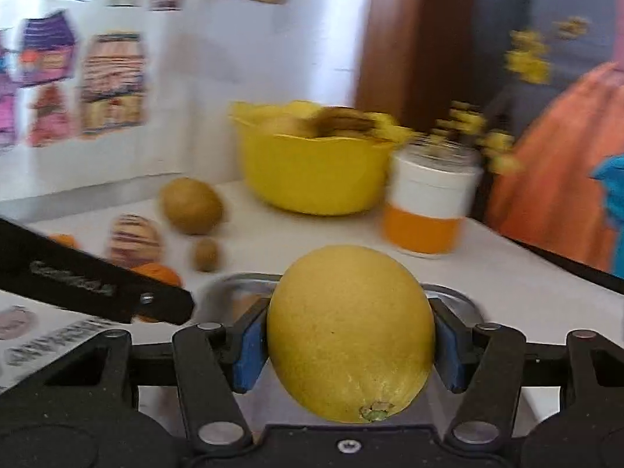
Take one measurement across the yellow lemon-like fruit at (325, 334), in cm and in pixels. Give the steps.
Actual size ≈ 4.5 cm
Endpoints: (267, 334), (434, 334)
Size in pixels = 434 - 267 = 167 px
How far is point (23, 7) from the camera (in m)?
0.256
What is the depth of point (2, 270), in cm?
9.8
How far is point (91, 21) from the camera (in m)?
0.316
